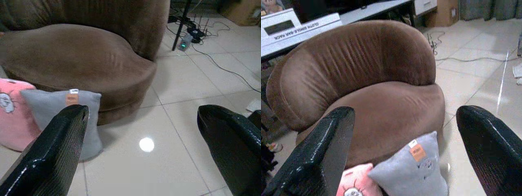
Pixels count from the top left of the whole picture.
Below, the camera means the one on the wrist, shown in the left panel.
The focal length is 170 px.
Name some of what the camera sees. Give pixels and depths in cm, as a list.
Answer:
- grey pillow (92,135): 72.0 cm

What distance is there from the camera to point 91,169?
2.585 feet

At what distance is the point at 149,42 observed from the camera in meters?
0.78

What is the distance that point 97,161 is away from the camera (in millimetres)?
818

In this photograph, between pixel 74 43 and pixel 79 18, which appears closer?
pixel 74 43

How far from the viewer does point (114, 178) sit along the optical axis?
77.5 cm

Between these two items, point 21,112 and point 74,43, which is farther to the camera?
point 74,43

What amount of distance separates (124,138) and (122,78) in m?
0.36

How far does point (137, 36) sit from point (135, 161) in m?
0.63

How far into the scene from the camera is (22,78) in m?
0.66

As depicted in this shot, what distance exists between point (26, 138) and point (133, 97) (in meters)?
0.51

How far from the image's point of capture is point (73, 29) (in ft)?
2.97

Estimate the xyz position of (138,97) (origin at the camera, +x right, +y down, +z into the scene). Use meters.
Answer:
(0.044, 0.006, 0.851)

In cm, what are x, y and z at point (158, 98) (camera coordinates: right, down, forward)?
(20.1, 1.0, 116.5)

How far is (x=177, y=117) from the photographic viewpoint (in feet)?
3.51

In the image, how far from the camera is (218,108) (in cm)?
8.6

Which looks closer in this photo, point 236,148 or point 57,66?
point 236,148

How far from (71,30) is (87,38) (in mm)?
130
